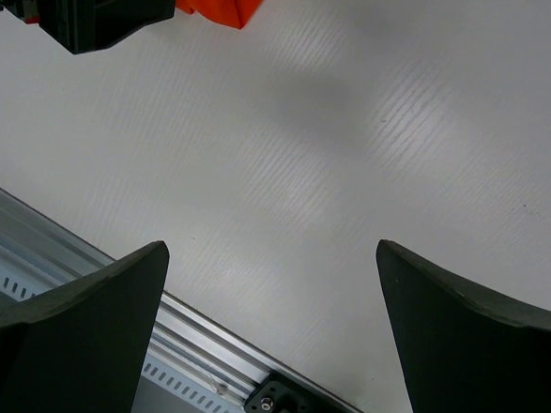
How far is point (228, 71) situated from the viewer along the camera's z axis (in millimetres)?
277

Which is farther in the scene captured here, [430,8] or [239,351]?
[239,351]

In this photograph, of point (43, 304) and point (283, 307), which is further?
point (283, 307)

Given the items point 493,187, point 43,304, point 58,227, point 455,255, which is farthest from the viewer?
point 58,227

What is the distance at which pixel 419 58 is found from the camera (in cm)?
25.2

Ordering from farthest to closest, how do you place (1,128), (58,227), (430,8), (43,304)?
(58,227) → (1,128) → (430,8) → (43,304)

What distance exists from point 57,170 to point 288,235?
0.223 m

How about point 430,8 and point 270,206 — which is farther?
point 270,206

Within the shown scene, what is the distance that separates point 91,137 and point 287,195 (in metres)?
0.179

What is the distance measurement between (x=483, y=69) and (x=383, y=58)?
6.8 cm

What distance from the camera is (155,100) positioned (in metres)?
0.295

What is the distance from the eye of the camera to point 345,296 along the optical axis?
342 millimetres

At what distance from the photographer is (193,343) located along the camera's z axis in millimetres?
398

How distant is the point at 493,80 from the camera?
0.820ft

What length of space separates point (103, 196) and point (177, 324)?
155 millimetres

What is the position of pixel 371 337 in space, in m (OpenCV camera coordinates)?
(0.093, 0.128, 0.357)

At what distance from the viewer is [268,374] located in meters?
0.402

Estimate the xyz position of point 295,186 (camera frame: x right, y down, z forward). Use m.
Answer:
(0.016, -0.017, 0.305)

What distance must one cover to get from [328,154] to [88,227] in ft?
0.802

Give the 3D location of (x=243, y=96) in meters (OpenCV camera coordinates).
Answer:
(-0.025, -0.085, 0.282)

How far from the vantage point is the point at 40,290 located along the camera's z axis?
0.403 meters

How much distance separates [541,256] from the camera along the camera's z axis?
0.295 meters

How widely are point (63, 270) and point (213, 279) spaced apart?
0.548 feet
